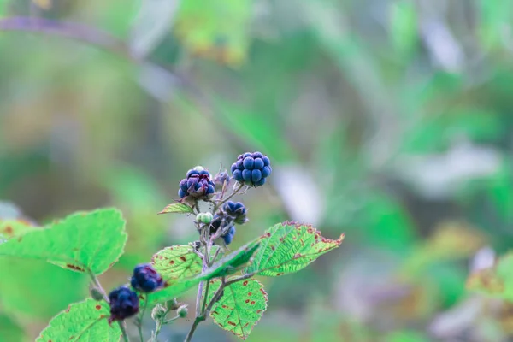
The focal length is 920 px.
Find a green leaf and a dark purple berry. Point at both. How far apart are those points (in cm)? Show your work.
Green leaf: pixel (208, 274), depth ≈ 30.9 cm
Dark purple berry: pixel (122, 303), depth ≈ 30.6 cm
Offset across the image ≈ 3.0 cm
Depth offset = 30.9 − 30.6 = 0.3 cm
Total distance = √(offset across the image² + depth offset²) = √(3.0² + 0.3²) = 3.0 cm
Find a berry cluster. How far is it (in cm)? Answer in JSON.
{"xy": [129, 296], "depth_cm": 30.7}
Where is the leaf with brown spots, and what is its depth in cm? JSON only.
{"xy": [290, 249], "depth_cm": 34.0}
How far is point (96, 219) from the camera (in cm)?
31.0
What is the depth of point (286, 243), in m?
0.340
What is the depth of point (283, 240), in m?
0.339
